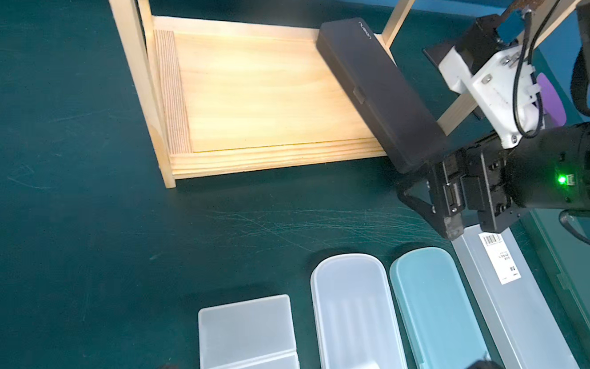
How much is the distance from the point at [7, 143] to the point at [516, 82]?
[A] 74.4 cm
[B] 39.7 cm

[B]

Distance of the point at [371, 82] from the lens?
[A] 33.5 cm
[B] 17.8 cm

[A]

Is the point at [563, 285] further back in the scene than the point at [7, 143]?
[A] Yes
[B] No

[A]

